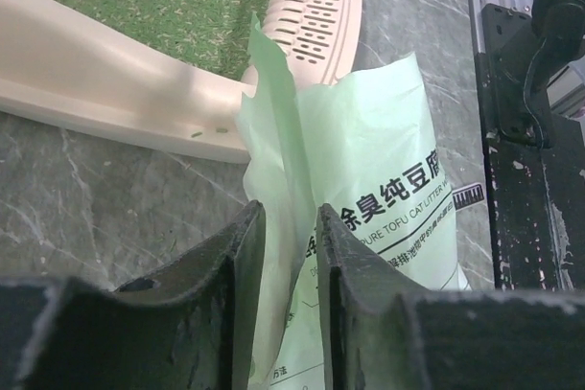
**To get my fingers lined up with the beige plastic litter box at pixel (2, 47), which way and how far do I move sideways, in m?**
0.172 m left

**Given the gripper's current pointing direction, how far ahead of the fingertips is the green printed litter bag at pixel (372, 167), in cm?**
Around 4.0 cm

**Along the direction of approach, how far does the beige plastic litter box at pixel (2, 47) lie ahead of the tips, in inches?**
Around 4.7 in

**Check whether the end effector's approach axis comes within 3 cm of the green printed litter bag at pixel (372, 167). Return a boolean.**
False

